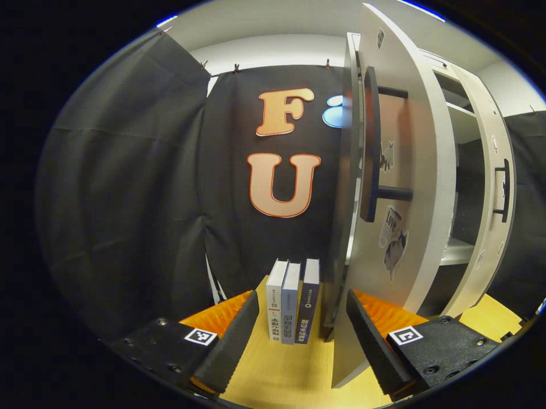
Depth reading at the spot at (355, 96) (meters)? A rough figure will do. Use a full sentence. The estimated depth of the spot at (355, 96) from the camera is 0.28m.
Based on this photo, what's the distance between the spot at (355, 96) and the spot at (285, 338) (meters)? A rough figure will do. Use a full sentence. A string stretched from the spot at (355, 96) to the spot at (285, 338) would measure 0.66m.
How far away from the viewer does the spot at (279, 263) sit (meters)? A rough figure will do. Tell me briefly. The depth at the spot at (279, 263) is 0.47m.
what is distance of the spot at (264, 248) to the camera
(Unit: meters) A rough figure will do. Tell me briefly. Measured from the camera, the spot at (264, 248) is 0.82m away.
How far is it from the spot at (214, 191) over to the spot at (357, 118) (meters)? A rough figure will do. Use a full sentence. The 3D distance between the spot at (214, 191) and the spot at (357, 118) comes to 0.72m.
